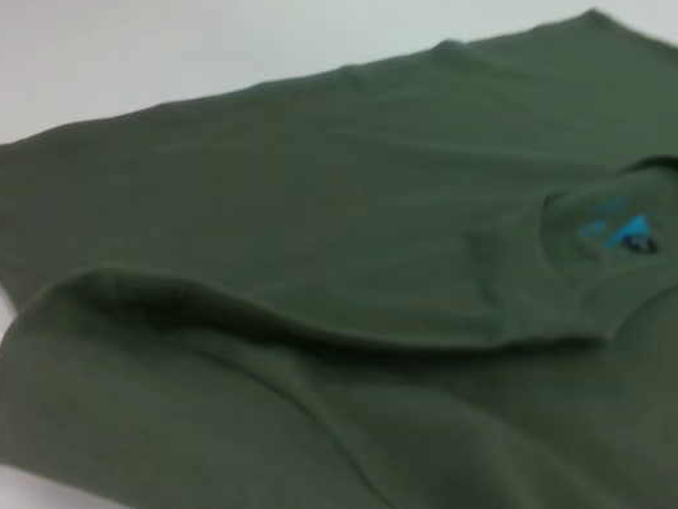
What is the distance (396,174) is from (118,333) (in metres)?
0.190

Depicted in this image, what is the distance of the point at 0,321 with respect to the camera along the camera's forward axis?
330 mm

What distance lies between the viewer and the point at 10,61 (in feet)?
1.854

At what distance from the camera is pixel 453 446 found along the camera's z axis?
274 millimetres

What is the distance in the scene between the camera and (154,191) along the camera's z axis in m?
0.418

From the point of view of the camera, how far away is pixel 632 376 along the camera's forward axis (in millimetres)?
304

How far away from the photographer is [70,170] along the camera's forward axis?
435 millimetres

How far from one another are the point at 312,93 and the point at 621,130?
0.649 ft

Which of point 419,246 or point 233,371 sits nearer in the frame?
point 233,371

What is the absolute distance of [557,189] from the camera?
422mm

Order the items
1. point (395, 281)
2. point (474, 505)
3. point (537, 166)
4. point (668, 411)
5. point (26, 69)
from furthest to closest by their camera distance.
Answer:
1. point (26, 69)
2. point (537, 166)
3. point (395, 281)
4. point (668, 411)
5. point (474, 505)

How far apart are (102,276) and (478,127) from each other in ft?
0.871

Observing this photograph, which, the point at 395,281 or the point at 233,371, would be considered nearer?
the point at 233,371

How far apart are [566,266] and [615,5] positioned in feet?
1.378

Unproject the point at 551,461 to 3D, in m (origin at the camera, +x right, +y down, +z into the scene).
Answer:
(0.073, 0.071, 0.269)

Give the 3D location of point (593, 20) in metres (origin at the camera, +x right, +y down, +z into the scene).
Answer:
(0.211, -0.195, 0.656)

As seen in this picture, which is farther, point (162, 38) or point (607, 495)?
point (162, 38)

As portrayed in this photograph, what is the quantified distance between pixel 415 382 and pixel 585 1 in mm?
521

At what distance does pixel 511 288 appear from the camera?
0.350 m

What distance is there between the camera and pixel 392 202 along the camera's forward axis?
41.1 cm

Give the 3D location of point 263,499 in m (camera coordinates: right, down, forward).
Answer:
(-0.024, 0.077, 0.249)

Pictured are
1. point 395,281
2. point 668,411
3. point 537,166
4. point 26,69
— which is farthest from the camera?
point 26,69

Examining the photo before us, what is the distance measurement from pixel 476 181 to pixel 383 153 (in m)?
0.059
